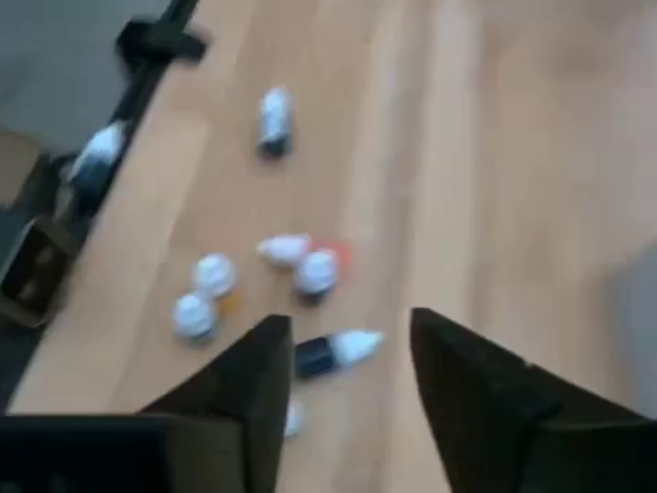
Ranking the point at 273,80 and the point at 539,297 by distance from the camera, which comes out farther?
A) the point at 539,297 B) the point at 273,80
B
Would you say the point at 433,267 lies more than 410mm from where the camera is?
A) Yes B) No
B
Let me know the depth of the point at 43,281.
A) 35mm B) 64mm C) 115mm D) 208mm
D
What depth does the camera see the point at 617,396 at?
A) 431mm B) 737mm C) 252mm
C
